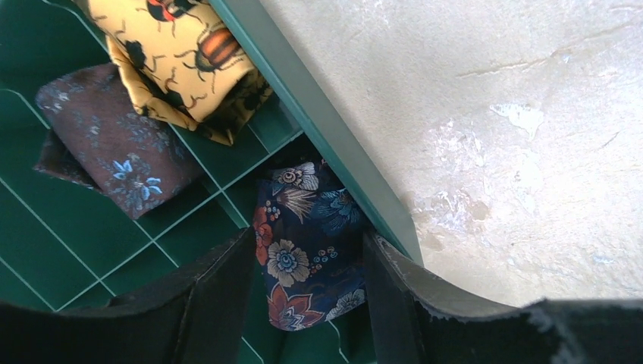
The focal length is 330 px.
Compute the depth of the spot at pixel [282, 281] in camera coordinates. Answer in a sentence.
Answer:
The depth of the spot at pixel [282, 281] is 14.9 cm.
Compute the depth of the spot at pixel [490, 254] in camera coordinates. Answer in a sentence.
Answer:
The depth of the spot at pixel [490, 254] is 21.9 cm.
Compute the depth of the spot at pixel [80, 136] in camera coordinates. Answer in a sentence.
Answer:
The depth of the spot at pixel [80, 136] is 14.8 cm.
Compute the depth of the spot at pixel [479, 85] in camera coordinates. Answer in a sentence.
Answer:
The depth of the spot at pixel [479, 85] is 18.3 cm.
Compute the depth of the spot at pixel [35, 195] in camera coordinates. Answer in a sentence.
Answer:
The depth of the spot at pixel [35, 195] is 20.2 cm.
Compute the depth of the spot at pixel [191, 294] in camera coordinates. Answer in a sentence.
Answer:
The depth of the spot at pixel [191, 294] is 7.8 cm.
